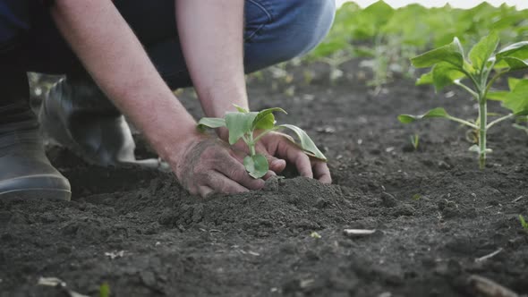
The young plant stem at pixel 482,132 measures 0.01 m across.
The longest visible dimension of the small sprout in soil at pixel 256,131 is 0.20 m.
